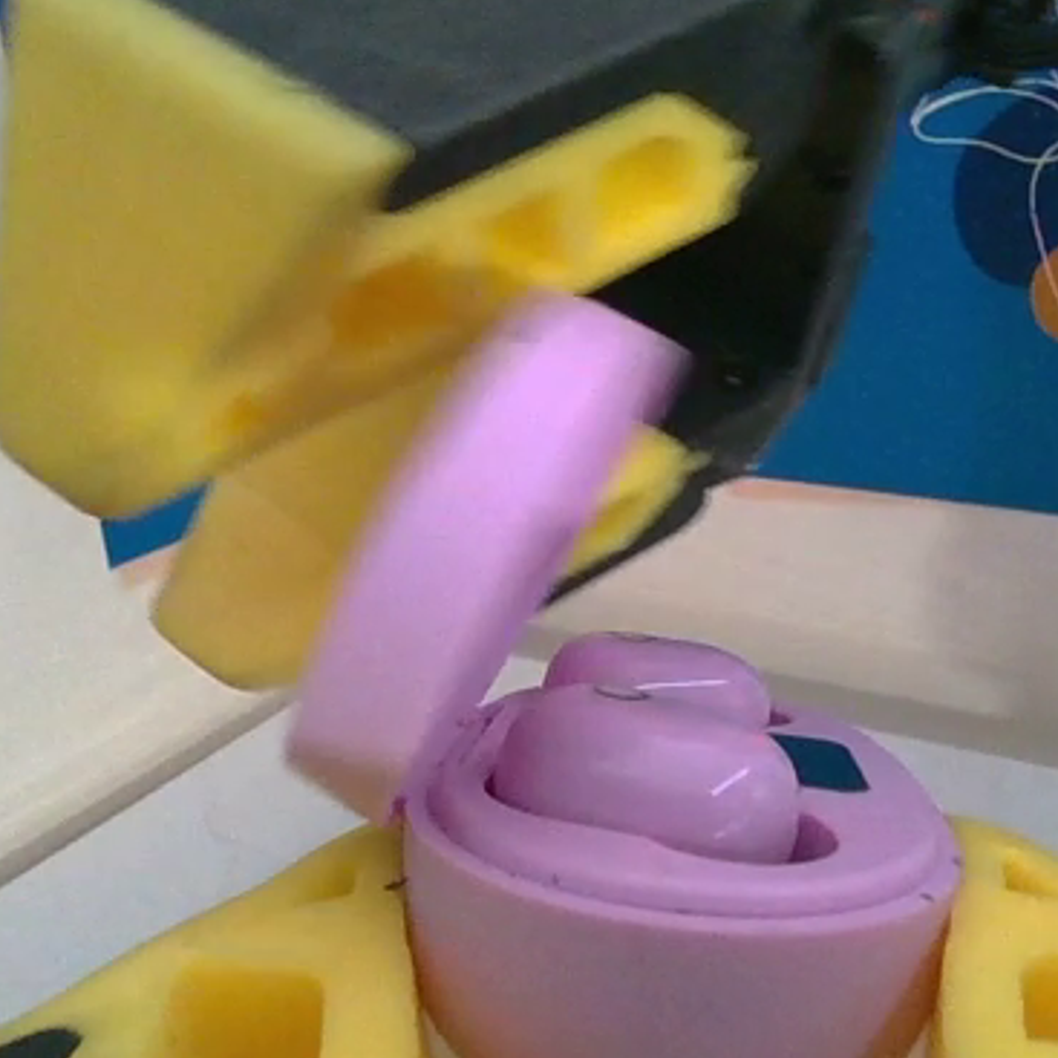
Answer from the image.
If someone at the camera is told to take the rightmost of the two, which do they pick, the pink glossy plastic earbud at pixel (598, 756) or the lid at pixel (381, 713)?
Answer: the pink glossy plastic earbud
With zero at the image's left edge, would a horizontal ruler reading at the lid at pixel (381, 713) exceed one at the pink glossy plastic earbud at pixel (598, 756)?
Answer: no
